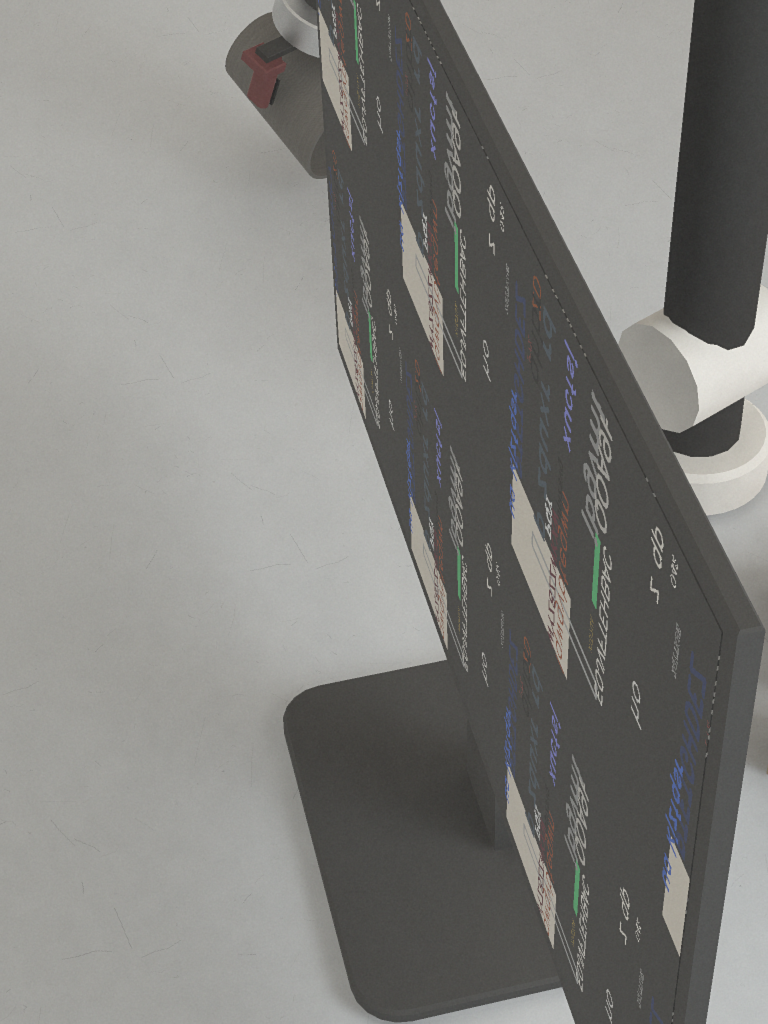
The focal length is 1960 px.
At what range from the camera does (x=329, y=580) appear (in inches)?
46.76

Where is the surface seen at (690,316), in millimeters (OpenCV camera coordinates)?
(177, -113, 1133)

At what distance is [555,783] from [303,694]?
1.097 ft

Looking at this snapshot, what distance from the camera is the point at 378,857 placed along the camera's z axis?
102.8cm

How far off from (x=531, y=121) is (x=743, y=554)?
0.492 metres

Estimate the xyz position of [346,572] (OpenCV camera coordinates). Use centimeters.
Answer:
(-2.3, 3.7, 119.2)

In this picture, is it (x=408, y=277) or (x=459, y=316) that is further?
(x=408, y=277)

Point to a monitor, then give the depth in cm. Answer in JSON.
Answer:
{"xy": [518, 586], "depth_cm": 79.6}

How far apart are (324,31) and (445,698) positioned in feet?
1.214

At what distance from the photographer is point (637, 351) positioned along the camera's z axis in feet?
3.839

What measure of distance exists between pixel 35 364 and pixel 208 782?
1.282ft

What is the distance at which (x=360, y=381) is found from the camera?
1.118 m

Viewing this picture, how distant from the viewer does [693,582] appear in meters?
0.558

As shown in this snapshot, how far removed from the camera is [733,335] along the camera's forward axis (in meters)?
1.141

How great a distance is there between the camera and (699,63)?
102.5 centimetres

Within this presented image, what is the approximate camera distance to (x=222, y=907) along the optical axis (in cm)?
102.0

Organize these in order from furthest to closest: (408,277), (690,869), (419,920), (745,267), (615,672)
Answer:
(745,267)
(419,920)
(408,277)
(615,672)
(690,869)

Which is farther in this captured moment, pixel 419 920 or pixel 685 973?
pixel 419 920
